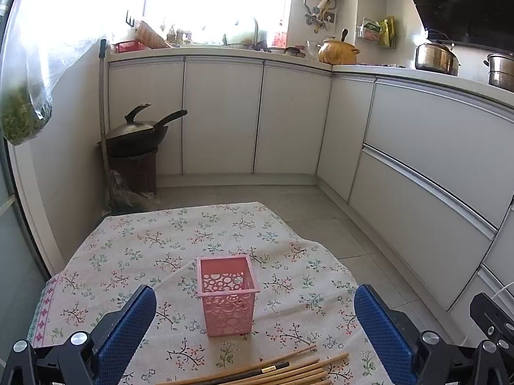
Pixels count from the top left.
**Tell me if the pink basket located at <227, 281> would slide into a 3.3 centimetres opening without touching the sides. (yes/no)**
no

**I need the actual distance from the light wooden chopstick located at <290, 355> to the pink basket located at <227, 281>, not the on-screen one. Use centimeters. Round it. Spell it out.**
fourteen centimetres

